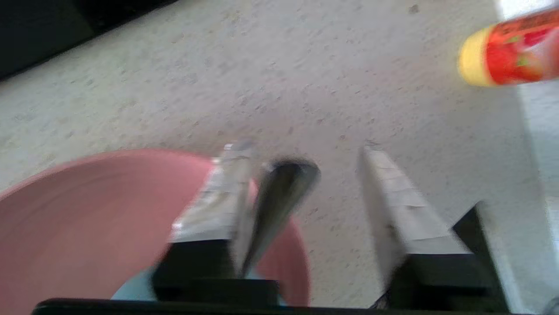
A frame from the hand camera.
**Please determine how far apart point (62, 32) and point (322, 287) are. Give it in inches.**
9.7 inches.

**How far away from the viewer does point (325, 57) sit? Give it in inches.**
8.3 inches.

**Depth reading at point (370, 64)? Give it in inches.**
8.9 inches.

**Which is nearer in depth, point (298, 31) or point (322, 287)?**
Point (298, 31).

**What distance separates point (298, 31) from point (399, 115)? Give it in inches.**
4.5 inches.

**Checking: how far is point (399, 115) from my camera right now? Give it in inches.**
9.7 inches.

